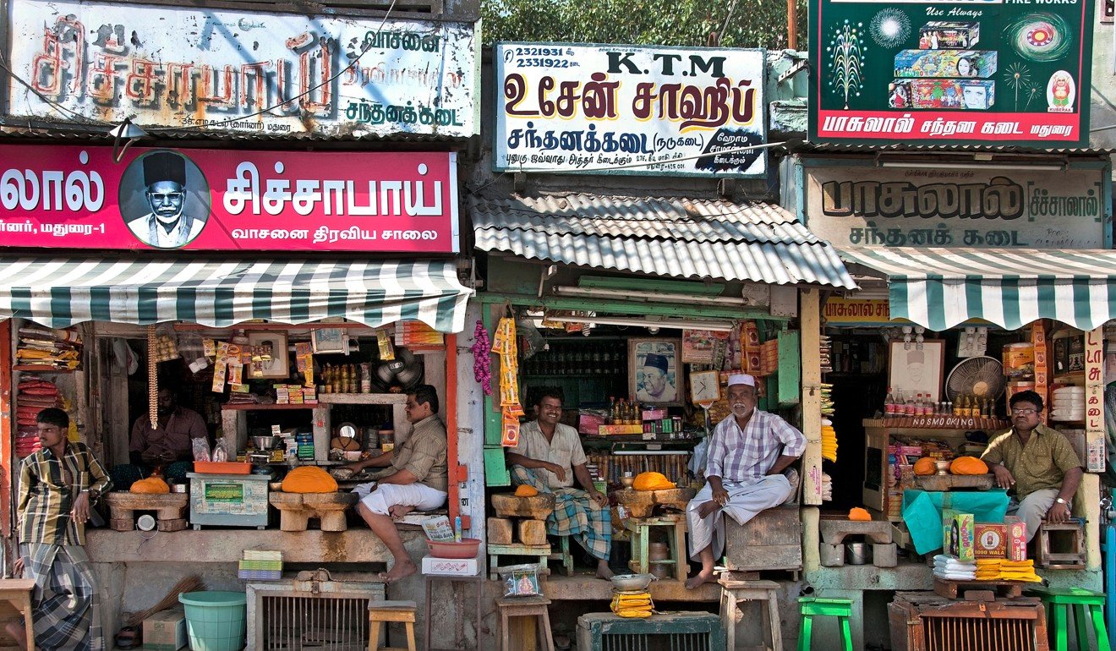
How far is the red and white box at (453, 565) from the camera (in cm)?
709.4
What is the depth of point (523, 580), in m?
7.195
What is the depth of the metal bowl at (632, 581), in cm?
715.2
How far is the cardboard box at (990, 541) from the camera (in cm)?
733.6
